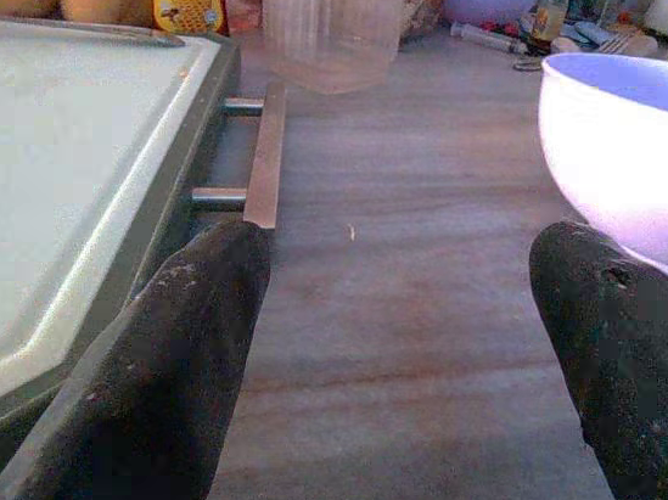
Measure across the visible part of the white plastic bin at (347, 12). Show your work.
Physical size ≈ 8.7 cm
Opposite edges: (264, 12), (402, 12)
Size in pixels = 402 - 264 = 138 px
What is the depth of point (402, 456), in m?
0.118
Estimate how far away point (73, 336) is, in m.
0.109
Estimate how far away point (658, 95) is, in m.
0.238
